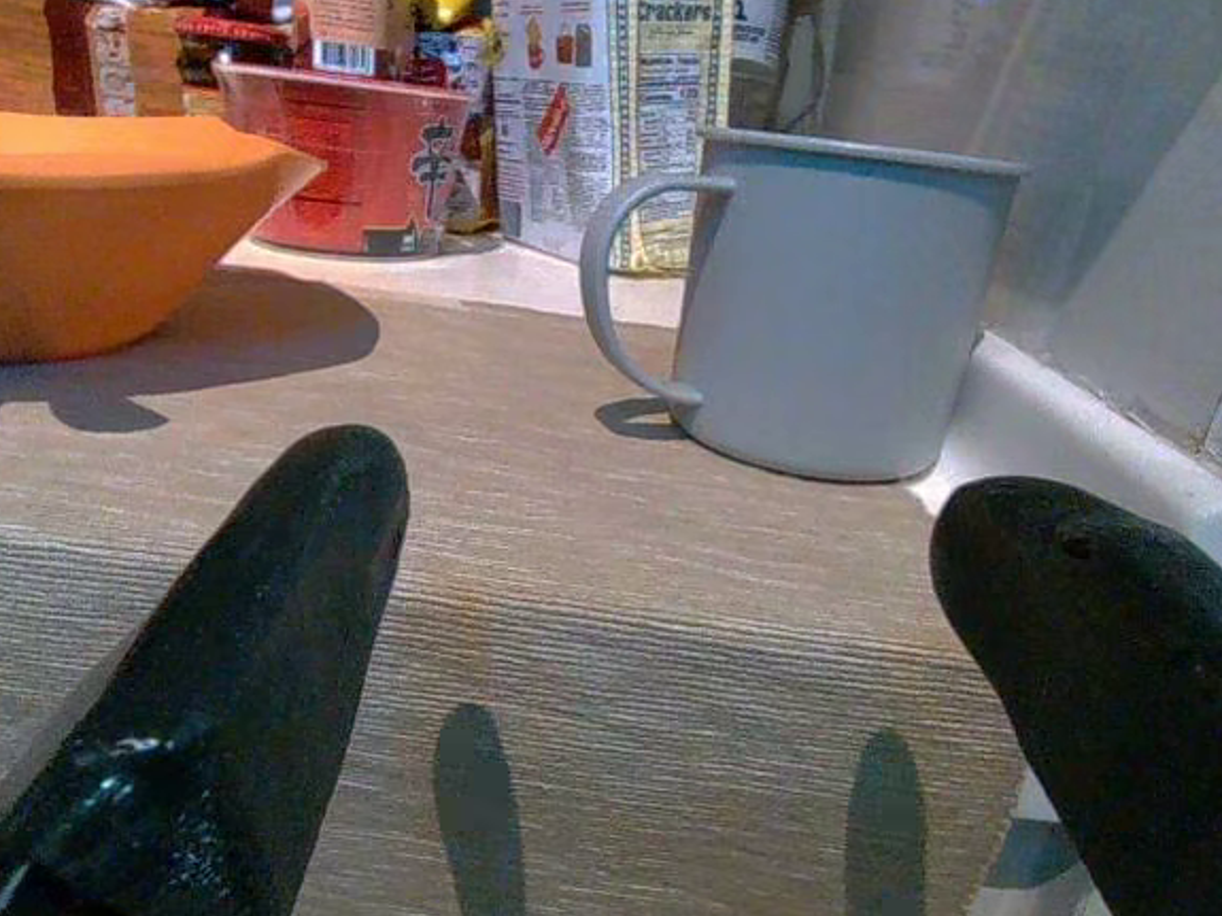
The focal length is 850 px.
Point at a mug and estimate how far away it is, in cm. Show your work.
Location: (838, 275)
Edges: (582, 279), (976, 327)
Apparent span = √((976 − 582)² + (327 − 279)²) = 397 px
Physical span ≈ 9.8 cm
Depth = focal length × physical span ÷ apparent span = 850 × 9.8 ÷ 397 = 21.0 cm
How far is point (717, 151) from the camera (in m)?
0.210
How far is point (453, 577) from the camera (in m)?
0.155
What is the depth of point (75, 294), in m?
0.209
